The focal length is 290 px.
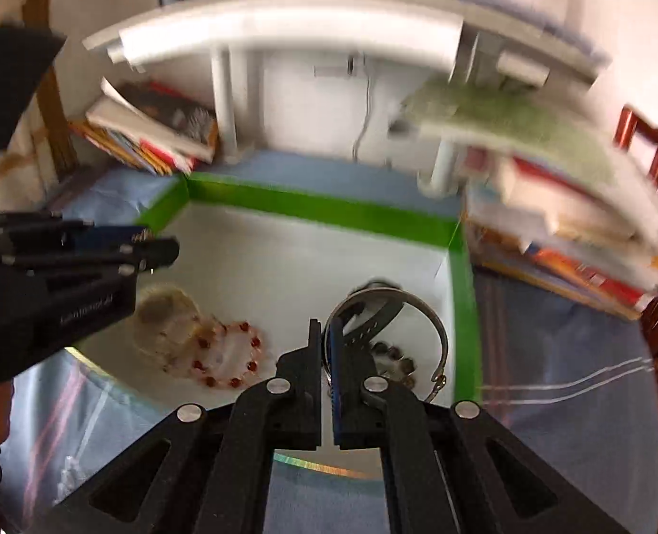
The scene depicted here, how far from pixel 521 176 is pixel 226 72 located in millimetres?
405

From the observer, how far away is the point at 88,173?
39.9 cm

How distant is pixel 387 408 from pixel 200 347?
18.9cm

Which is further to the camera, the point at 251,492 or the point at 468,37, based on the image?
the point at 468,37

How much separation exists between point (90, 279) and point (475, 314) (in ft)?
0.666

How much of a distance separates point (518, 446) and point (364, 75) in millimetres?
463

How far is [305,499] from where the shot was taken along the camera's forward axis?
5.86 inches

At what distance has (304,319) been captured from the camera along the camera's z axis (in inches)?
9.79

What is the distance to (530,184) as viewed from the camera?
0.184 meters

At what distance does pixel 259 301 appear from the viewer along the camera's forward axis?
10.10 inches

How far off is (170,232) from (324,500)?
0.893 ft

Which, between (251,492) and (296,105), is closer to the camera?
(251,492)

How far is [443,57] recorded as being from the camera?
0.120m

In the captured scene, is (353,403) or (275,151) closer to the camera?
(353,403)

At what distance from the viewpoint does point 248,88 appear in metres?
0.423

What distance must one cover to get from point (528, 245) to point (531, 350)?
0.100m

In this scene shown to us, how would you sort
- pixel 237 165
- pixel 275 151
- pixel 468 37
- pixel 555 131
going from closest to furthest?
pixel 468 37, pixel 555 131, pixel 237 165, pixel 275 151

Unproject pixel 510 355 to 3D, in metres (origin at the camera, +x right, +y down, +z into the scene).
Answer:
(0.166, 0.083, 0.223)

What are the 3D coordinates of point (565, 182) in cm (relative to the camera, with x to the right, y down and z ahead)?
(20.1, -6.9, 18.1)

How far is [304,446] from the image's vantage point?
6.7cm

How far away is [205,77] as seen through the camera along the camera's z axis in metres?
0.414

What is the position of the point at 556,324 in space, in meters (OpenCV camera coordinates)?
(0.239, 0.064, 0.236)

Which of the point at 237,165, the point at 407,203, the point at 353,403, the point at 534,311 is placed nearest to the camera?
the point at 353,403
